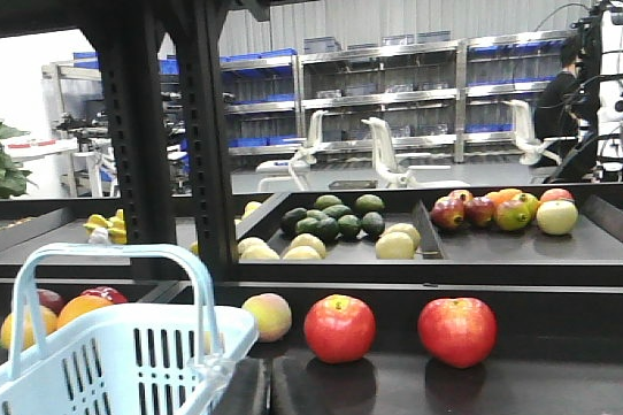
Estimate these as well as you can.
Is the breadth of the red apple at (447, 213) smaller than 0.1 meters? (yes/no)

yes

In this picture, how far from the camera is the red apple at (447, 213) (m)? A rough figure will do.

1.4 meters

